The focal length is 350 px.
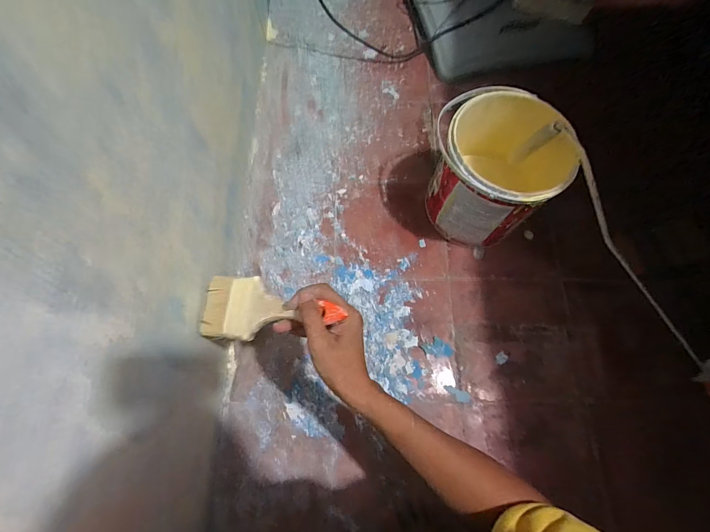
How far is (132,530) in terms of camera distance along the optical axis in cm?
31.5

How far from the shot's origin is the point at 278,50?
76.9 centimetres

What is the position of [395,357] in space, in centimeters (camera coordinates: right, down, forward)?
(6.5, 14.7, 56.3)

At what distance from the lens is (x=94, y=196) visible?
26.6 centimetres

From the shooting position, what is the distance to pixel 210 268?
0.482 meters

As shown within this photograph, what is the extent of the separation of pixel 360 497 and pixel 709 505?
0.522 m

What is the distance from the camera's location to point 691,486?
0.548 m

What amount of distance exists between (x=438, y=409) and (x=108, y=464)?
0.419 metres

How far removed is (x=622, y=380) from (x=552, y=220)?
1.030ft

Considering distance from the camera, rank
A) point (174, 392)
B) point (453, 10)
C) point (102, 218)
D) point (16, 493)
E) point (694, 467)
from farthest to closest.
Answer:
point (453, 10) > point (694, 467) > point (174, 392) > point (102, 218) > point (16, 493)

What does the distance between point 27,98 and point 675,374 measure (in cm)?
80.4

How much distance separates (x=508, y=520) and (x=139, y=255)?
40.2 cm

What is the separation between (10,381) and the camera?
0.649ft

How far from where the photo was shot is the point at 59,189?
0.233m

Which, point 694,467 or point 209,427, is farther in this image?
point 694,467

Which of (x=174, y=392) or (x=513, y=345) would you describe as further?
(x=513, y=345)

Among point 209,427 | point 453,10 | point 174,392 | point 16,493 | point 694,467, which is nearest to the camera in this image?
point 16,493

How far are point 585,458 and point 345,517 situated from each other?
358 millimetres

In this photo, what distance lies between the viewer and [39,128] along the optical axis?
21.8cm

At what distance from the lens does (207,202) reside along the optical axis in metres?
0.471

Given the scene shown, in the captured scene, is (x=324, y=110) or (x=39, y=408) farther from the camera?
(x=324, y=110)

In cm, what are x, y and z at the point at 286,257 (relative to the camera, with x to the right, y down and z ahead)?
(-12.0, -1.5, 61.2)

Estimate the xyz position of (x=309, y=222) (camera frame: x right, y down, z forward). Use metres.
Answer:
(-0.083, -0.080, 0.638)
